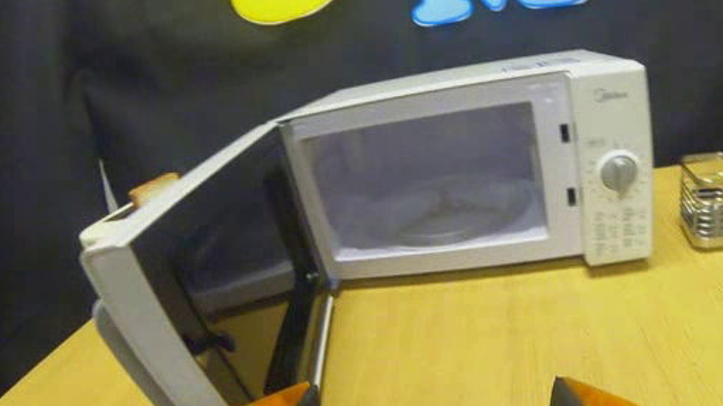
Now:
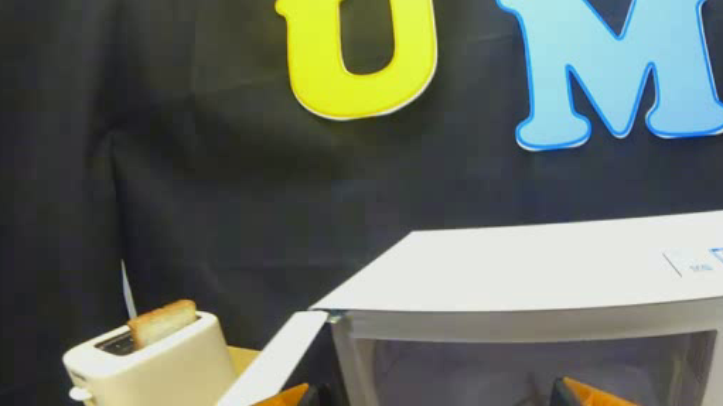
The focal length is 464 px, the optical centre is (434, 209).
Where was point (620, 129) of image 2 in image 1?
[496, 4]
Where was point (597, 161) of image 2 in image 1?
[480, 31]
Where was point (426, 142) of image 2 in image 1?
[343, 31]
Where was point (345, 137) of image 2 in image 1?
[279, 38]
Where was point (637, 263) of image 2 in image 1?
[479, 74]
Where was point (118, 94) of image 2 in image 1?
[82, 37]
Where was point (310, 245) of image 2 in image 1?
hidden
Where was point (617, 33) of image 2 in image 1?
out of view
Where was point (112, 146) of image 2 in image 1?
[83, 81]
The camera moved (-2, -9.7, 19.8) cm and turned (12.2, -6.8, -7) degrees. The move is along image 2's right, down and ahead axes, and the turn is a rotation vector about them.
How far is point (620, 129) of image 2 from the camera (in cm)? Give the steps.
Same point in image 1: (496, 4)
Lens distortion: too large to triangulate
Depth by eye ≈ 62.1 cm
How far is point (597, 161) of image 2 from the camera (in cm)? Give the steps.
Same point in image 1: (480, 31)
Lens distortion: too large to triangulate
Depth by eye ≈ 63.6 cm
